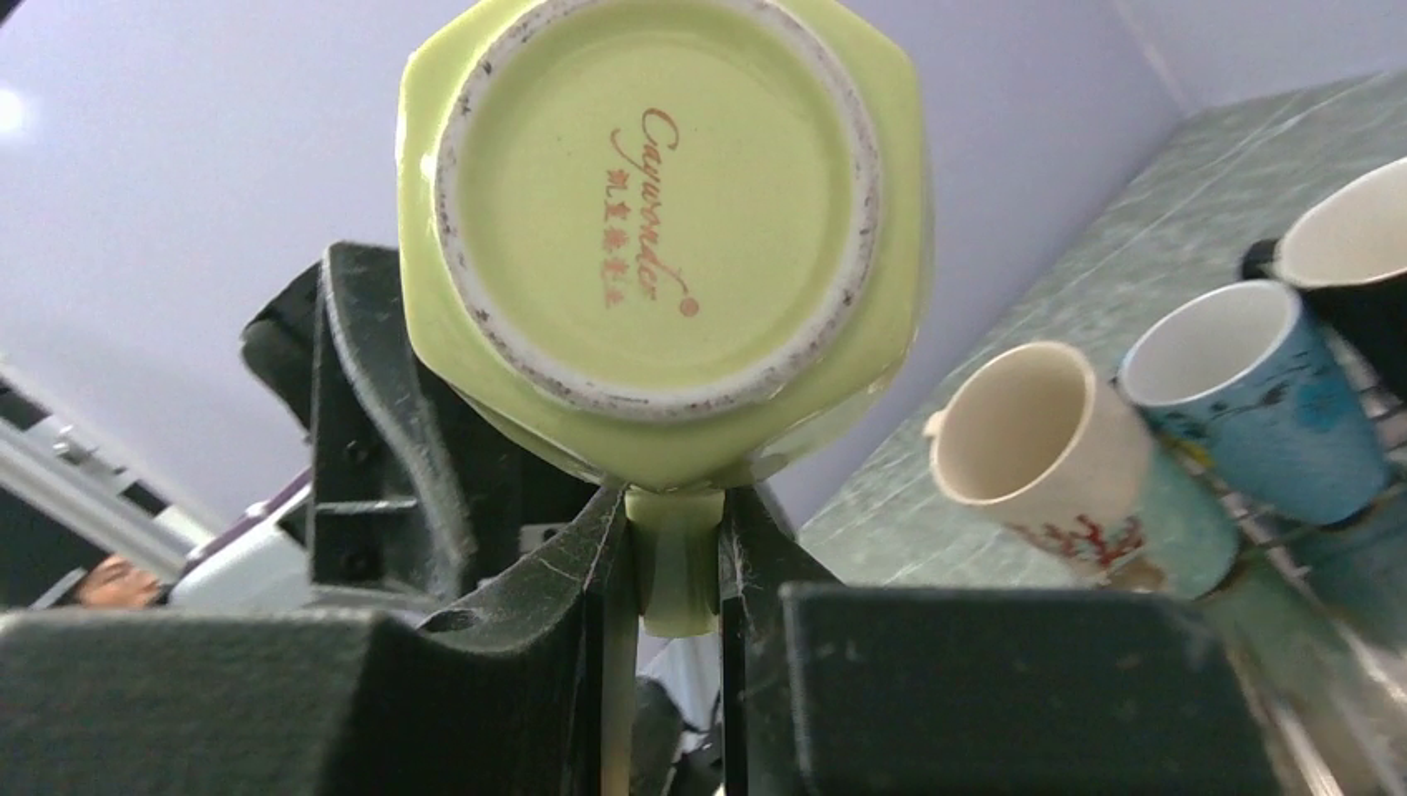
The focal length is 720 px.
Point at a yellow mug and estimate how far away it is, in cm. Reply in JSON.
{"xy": [661, 153], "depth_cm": 7.7}
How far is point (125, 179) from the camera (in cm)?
66.3
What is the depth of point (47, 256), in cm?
67.0
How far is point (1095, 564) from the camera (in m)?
0.355
